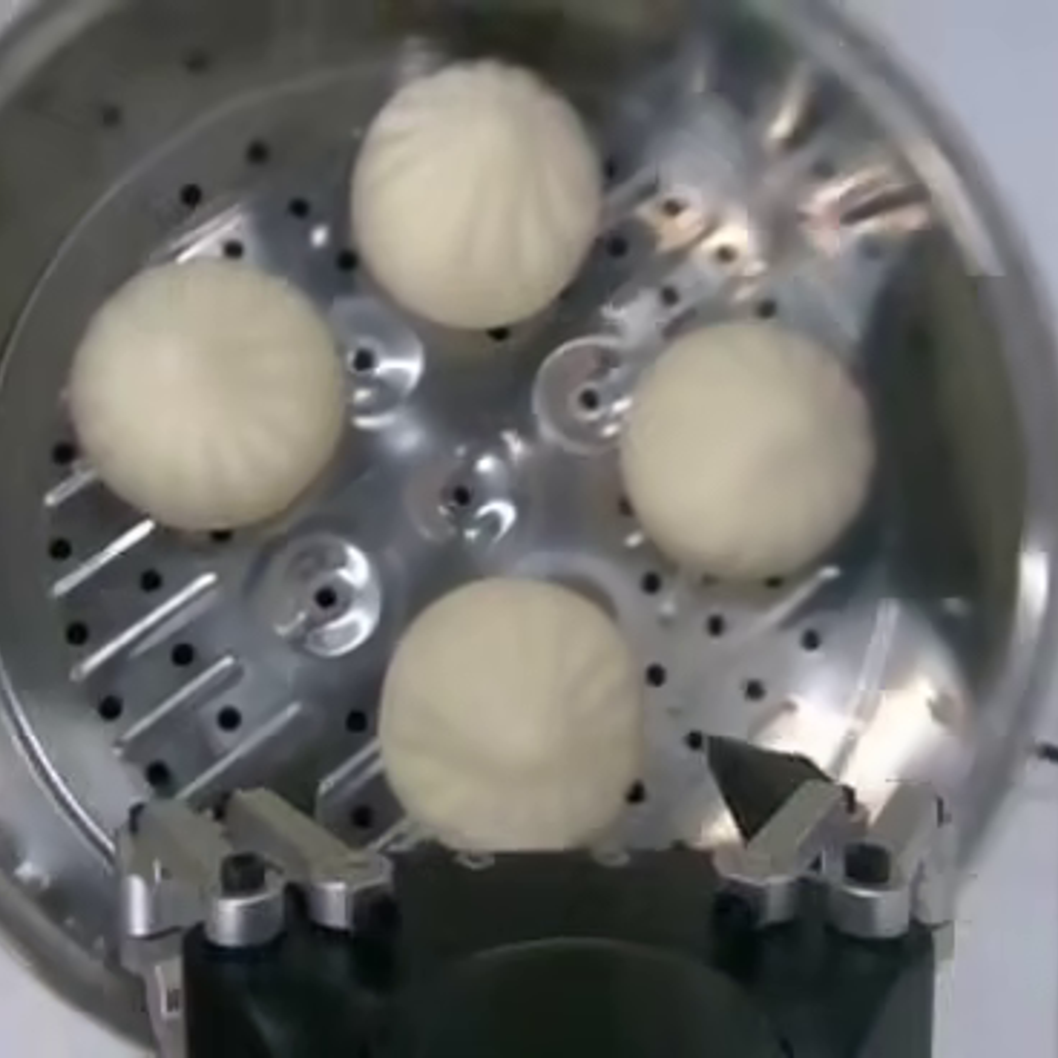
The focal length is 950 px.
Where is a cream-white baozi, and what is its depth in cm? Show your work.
Position in the image: (475, 185)
Endpoints: (417, 80), (533, 312)
Size in the image = sqrt((533 - 417)^2 + (312 - 80)^2) = 259 px
Physical size ≈ 7.2 cm
Depth = focal length * physical size / size in the image = 950 * 7.2 / 259 = 26.4 cm
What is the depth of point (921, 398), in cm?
26.2
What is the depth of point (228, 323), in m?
0.243
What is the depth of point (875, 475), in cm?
27.5
